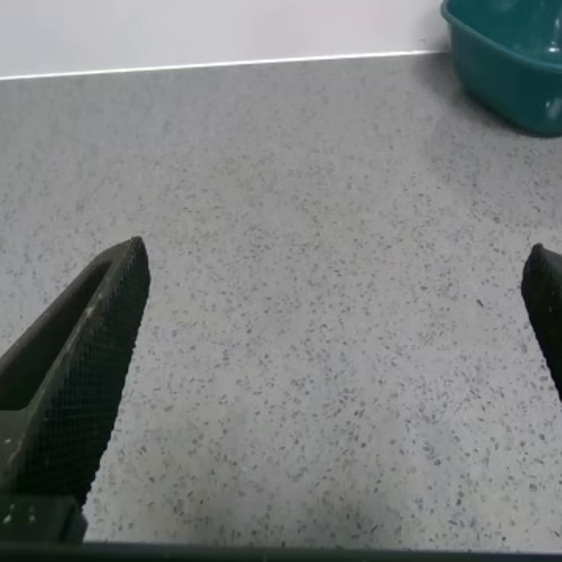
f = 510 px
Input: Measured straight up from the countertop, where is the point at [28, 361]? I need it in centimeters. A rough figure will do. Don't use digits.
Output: nineteen centimetres
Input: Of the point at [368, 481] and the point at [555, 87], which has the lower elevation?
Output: the point at [368, 481]
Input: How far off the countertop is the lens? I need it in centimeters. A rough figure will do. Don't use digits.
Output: twenty-six centimetres
